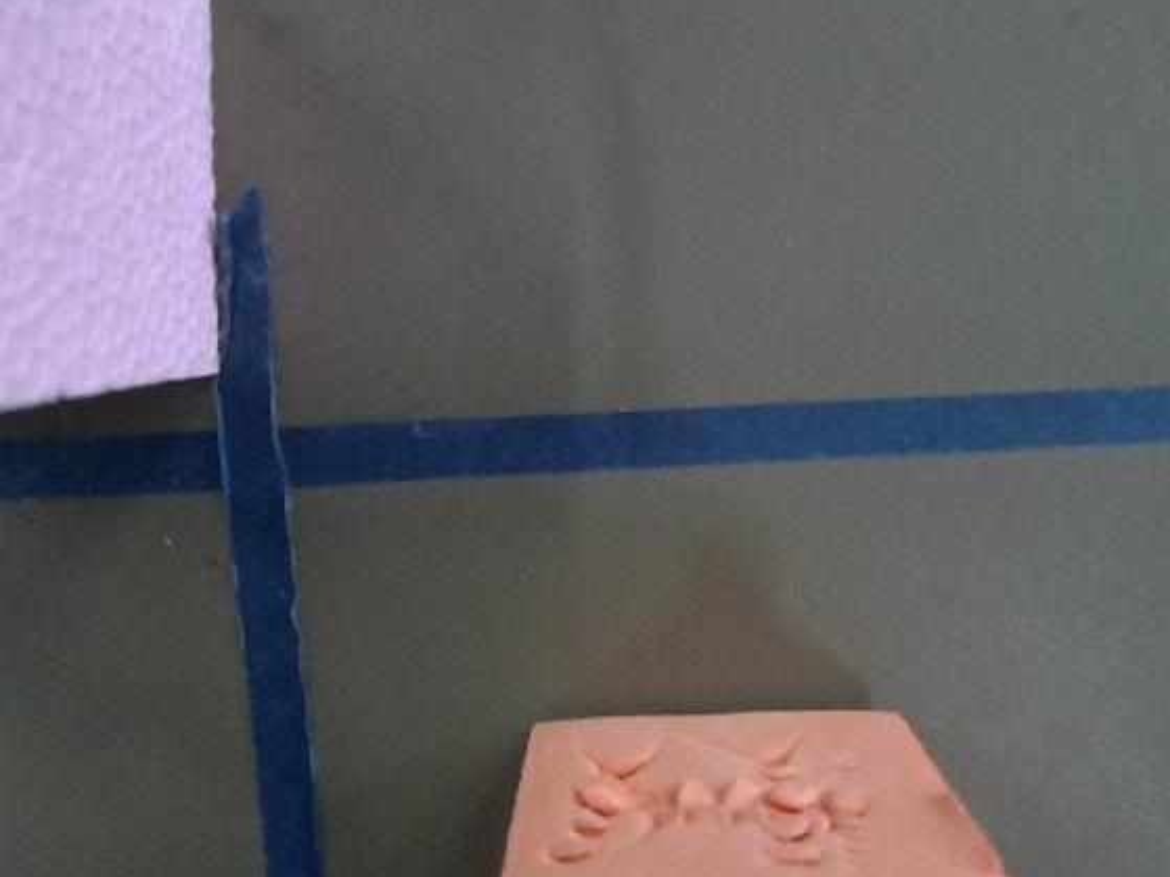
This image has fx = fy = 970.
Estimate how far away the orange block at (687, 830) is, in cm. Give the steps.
Physical size ≈ 6.0 cm
Edge pixels: (511, 830), (978, 830)
Apparent size = 978 - 511 = 467 px
Depth = focal length * physical size / apparent size = 970 * 6.0 / 467 = 12.5 cm
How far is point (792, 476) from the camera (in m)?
0.164
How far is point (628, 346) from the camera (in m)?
0.158
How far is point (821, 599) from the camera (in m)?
0.168
